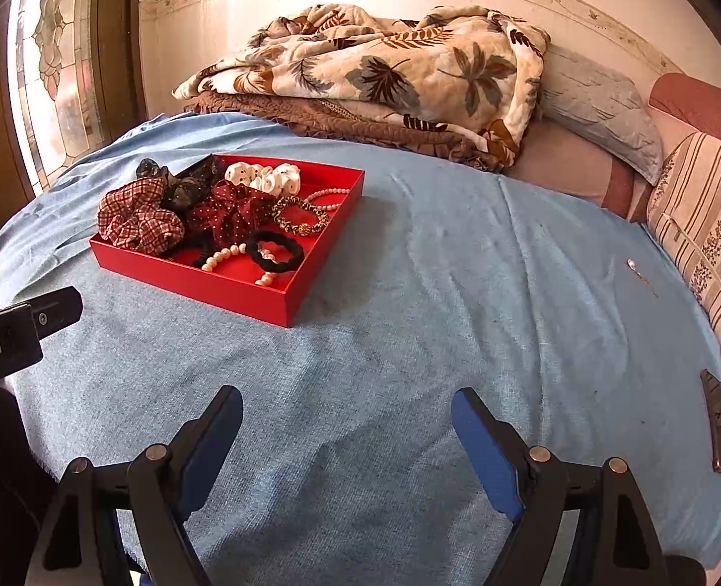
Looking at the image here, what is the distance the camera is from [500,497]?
0.064 metres

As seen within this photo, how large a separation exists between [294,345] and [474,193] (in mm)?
373

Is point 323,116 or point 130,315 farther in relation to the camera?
point 323,116

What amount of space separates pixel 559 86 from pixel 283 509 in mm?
747

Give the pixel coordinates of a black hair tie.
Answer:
(275,252)

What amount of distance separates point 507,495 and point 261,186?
0.350 m

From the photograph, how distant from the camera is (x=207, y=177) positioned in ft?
1.094

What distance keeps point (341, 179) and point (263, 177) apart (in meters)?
0.098

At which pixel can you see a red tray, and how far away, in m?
[203,284], 0.208 m

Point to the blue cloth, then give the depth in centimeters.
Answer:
[452, 271], 28.9 centimeters

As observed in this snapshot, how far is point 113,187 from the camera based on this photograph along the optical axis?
1.211 ft

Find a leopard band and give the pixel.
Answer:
(300, 214)

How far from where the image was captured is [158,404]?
155 millimetres

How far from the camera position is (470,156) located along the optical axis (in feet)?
1.792

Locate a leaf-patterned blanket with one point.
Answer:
(392, 73)

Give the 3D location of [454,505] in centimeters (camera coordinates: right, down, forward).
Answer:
(5.3, 11.7, 13.3)

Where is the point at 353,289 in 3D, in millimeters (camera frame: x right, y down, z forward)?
(-6, -3, 254)

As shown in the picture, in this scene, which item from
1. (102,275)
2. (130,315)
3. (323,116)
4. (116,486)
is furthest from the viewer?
(323,116)

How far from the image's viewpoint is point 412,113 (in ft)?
1.689

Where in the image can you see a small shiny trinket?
[633,265]

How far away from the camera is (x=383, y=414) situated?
17.2 centimetres

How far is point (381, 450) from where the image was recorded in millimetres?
156
